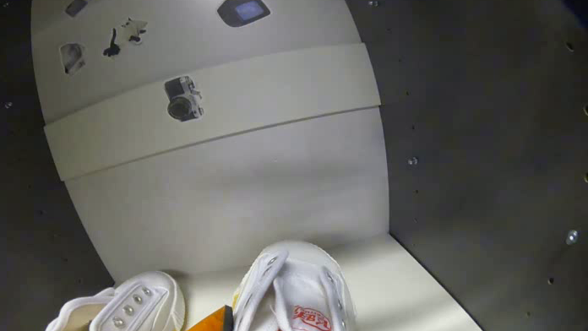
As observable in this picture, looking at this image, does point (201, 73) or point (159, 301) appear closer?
point (159, 301)

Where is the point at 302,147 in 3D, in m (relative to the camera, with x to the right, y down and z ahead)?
(0.008, -0.019, 0.249)

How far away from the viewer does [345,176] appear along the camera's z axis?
262 mm

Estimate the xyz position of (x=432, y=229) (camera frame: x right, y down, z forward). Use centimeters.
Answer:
(11.7, 5.5, 20.3)

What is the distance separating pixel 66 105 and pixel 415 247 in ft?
1.224

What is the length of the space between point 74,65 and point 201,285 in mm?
292

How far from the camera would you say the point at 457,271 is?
168mm

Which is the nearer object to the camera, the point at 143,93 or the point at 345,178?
the point at 143,93

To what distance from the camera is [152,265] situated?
250mm

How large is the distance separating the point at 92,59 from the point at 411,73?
0.281m

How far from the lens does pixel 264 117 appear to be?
23.7 centimetres

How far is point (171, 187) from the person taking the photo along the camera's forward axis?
0.234 meters

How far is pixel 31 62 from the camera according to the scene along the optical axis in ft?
0.578

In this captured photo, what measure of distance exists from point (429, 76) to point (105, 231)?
1.088 feet

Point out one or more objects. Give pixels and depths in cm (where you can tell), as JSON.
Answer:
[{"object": "shoe cabinet", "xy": [485, 133]}, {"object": "pale back panel", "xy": [223, 192], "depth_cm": 24.4}]

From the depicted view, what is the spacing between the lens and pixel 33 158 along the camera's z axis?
172 millimetres

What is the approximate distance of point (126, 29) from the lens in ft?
0.658
